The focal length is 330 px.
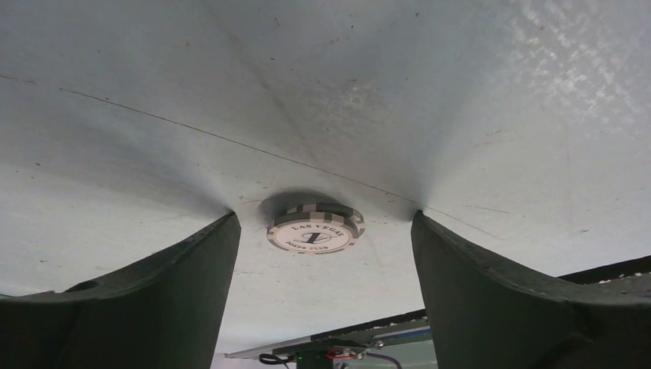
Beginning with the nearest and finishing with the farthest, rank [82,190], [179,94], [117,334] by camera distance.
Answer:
[117,334]
[179,94]
[82,190]

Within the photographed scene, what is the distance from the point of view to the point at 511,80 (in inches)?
3.31

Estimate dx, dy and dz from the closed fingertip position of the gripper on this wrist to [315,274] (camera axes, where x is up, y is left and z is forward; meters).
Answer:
(-0.044, 0.007, 0.075)

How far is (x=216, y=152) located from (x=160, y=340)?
57 mm

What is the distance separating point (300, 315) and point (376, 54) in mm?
314

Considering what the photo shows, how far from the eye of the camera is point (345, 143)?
106 mm

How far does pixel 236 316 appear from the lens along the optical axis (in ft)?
1.134

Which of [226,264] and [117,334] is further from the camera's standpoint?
[226,264]

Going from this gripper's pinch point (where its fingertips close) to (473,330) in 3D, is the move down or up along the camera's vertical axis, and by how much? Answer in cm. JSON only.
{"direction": "down", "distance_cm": 2.3}

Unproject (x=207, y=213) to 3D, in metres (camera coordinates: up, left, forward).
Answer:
(-0.013, 0.054, 0.147)

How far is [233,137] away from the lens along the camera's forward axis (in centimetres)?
10.3

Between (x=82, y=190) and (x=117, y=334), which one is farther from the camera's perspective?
(x=82, y=190)

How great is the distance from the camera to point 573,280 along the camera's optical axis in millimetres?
236

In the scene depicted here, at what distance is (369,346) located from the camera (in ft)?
1.699

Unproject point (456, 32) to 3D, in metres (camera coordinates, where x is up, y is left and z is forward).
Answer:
(0.034, -0.028, 0.073)

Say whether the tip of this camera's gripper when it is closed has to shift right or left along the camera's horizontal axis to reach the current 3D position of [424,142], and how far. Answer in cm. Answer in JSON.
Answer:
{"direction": "right", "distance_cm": 3.2}

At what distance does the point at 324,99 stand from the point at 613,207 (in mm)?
140

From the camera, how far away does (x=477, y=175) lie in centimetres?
12.1

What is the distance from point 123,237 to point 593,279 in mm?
302

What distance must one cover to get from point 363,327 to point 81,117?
38.7 cm

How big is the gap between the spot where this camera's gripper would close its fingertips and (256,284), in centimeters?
12.1

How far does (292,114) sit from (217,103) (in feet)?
0.068

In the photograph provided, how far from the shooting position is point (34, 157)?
11.2 centimetres

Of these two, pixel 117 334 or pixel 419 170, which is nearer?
pixel 117 334

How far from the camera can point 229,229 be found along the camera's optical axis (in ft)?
0.441

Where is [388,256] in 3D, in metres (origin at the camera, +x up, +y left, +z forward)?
(-0.042, -0.035, 0.193)

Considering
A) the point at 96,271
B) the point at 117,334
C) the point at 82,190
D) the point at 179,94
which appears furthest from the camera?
the point at 96,271
